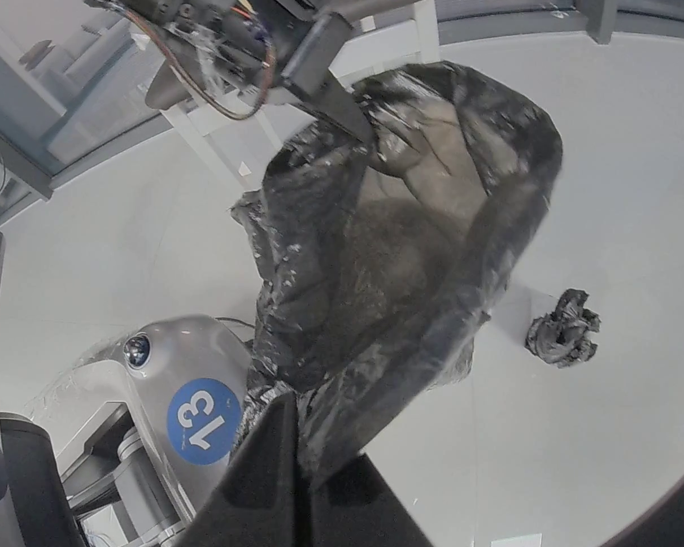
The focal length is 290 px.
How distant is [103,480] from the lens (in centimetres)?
32.2

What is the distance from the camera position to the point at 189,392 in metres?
0.30

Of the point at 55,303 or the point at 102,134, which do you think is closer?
the point at 55,303

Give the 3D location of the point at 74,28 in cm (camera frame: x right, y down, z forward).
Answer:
(-102.0, -94.9, 60.2)

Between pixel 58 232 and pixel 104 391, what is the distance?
1316 mm

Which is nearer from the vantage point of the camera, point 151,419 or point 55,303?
point 151,419

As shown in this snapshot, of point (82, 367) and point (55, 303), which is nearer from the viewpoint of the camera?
point (82, 367)

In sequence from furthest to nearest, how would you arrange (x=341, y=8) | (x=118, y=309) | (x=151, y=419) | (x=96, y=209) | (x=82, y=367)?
(x=96, y=209) > (x=118, y=309) > (x=82, y=367) > (x=151, y=419) > (x=341, y=8)

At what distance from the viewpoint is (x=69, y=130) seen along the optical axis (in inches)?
40.53

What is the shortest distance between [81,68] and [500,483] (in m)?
1.87

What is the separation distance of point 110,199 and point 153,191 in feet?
0.99

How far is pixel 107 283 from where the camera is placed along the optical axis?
79.3cm

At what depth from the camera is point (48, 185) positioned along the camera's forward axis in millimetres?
1230

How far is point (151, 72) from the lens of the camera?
0.89 m

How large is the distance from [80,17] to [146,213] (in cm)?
86.5

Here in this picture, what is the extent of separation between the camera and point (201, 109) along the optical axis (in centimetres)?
31.5

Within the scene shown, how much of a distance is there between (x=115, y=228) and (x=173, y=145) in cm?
41.8

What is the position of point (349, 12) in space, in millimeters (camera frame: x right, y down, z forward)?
(17, -264, 232)

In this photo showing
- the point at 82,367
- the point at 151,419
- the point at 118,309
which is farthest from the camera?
the point at 118,309

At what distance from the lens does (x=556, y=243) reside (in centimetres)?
51.7

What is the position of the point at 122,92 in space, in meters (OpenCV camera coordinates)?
(-0.980, -0.812, 0.938)

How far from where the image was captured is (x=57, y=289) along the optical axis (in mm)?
866

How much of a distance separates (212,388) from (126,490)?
260 millimetres
